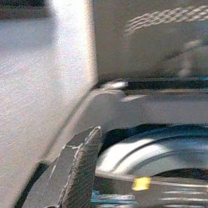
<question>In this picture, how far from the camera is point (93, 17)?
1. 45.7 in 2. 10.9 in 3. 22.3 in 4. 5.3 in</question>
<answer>3</answer>
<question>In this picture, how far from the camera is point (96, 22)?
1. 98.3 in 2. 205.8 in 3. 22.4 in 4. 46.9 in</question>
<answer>3</answer>
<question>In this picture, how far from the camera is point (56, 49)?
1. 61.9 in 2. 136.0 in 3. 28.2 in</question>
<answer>3</answer>
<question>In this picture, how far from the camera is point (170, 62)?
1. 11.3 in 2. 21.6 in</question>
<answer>2</answer>
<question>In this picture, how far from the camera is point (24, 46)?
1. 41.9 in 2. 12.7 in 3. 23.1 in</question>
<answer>3</answer>
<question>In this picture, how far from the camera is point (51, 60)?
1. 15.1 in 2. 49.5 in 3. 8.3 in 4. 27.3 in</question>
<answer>4</answer>
